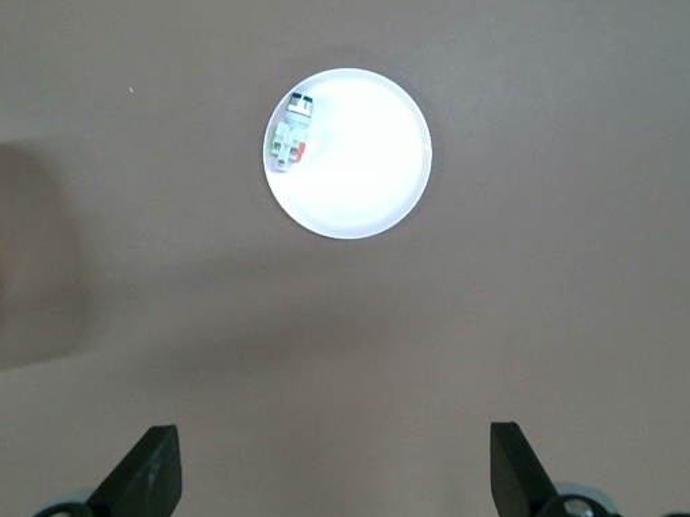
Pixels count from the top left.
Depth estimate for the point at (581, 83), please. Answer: 22.2in
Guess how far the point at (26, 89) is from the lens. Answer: 23.4in
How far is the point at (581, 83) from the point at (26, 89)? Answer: 24.3in
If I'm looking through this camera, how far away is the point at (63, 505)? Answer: 4.6in
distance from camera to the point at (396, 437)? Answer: 25.5in
